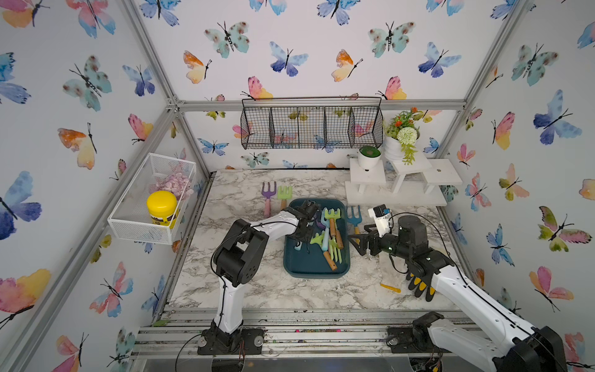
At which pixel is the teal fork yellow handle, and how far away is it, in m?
(357, 220), 1.055 m
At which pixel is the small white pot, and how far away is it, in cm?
(368, 157), 95.7 cm
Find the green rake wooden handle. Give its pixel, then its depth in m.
(331, 214), 1.046 m
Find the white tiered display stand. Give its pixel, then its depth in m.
(417, 183), 1.195 m
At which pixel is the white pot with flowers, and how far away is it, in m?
(401, 139), 0.832 m
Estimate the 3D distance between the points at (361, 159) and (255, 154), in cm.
53.9
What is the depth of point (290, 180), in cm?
120.8
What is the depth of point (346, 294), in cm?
85.3
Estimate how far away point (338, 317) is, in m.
0.821
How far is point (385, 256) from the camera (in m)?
0.939
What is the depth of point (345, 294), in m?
0.853
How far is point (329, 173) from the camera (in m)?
1.247
